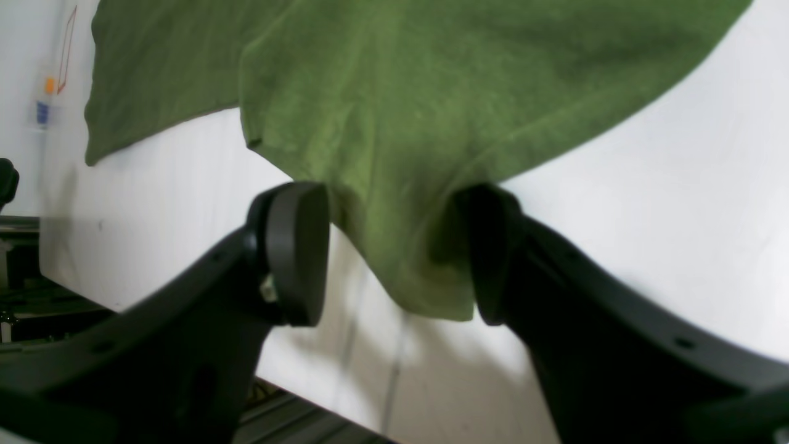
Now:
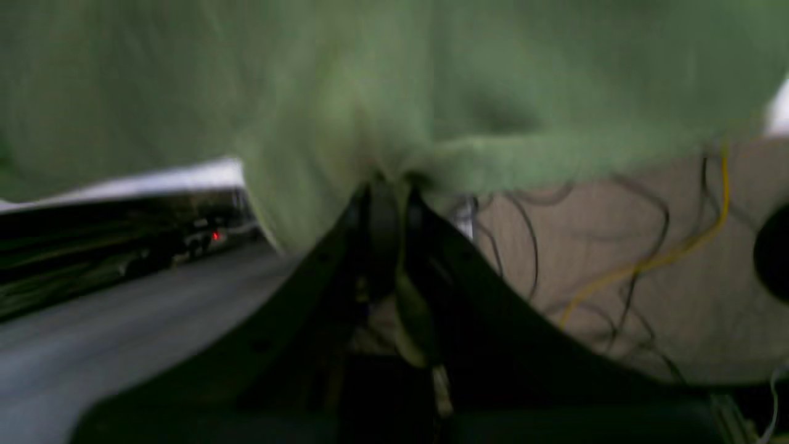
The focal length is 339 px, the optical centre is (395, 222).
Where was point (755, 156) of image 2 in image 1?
out of view
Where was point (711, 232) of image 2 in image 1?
out of view
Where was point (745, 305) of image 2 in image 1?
out of view
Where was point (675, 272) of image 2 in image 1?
out of view
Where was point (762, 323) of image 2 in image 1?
out of view
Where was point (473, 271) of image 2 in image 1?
on the gripper
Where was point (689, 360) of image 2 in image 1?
out of view
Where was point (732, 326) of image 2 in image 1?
out of view
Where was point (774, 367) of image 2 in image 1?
out of view
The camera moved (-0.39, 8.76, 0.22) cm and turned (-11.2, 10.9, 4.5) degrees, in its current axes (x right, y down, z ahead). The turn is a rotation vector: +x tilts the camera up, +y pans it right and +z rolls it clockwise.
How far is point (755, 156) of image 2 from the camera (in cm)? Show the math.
Same point in image 1: out of view, so can't triangulate
Estimated depth ≈ 68.7 cm
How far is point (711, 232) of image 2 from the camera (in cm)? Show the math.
Same point in image 1: out of view, so can't triangulate
Estimated depth ≈ 73.9 cm
